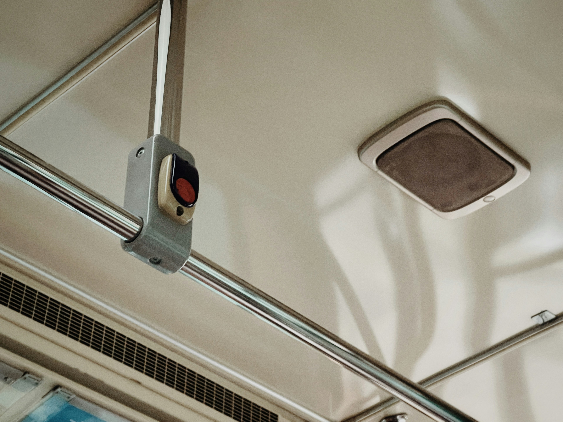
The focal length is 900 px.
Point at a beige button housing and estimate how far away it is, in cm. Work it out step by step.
Location: (169, 196)
Opposite edges: (162, 158), (182, 225)
Size in pixels = √((182 − 162)² + (225 − 158)²) = 70 px
Actual size ≈ 7.8 cm
Distance from the camera = focal length × actual size ÷ size in pixels = 900 × 7.8 ÷ 70 = 100.3 cm
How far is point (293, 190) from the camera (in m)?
1.617
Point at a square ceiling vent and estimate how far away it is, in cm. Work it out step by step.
Location: (444, 160)
Opposite edges: (366, 140), (523, 180)
Size in pixels = √((523 − 366)² + (180 − 140)²) = 162 px
Actual size ≈ 27.7 cm
Distance from the camera = focal length × actual size ÷ size in pixels = 900 × 27.7 ÷ 162 = 153.9 cm
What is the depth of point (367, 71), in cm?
143.1
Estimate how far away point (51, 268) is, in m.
1.737
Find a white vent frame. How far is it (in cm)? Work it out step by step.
Location: (429, 118)
Opposite edges: (376, 131), (528, 175)
Size in pixels = √((528 − 376)² + (175 − 131)²) = 158 px
Actual size ≈ 26.4 cm
Distance from the camera = focal length × actual size ÷ size in pixels = 900 × 26.4 ÷ 158 = 150.4 cm
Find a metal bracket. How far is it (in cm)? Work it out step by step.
Location: (144, 204)
Opposite edges: (147, 140), (162, 272)
Size in pixels = √((162 − 147)² + (272 − 140)²) = 133 px
Actual size ≈ 15.1 cm
Distance from the camera = focal length × actual size ÷ size in pixels = 900 × 15.1 ÷ 133 = 102.2 cm
